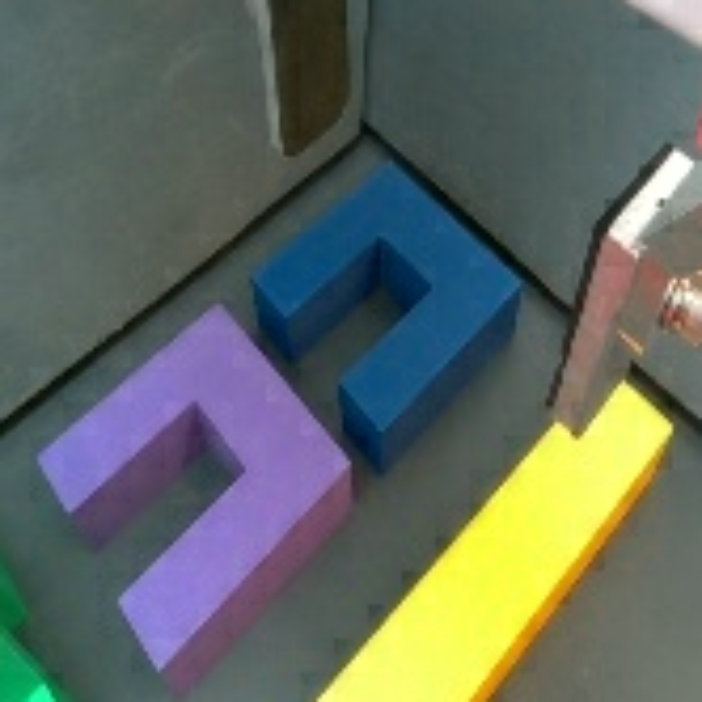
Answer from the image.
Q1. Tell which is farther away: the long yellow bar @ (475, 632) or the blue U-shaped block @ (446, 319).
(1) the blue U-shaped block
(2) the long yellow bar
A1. (1) the blue U-shaped block

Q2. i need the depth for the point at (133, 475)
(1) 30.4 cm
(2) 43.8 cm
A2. (1) 30.4 cm

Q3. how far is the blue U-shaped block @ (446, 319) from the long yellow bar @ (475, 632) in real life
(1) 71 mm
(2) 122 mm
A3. (2) 122 mm

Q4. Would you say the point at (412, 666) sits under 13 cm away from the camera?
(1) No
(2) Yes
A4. (1) No

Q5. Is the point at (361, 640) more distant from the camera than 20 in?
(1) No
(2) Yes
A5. (1) No

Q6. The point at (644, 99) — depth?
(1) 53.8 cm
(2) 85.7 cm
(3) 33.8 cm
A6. (3) 33.8 cm

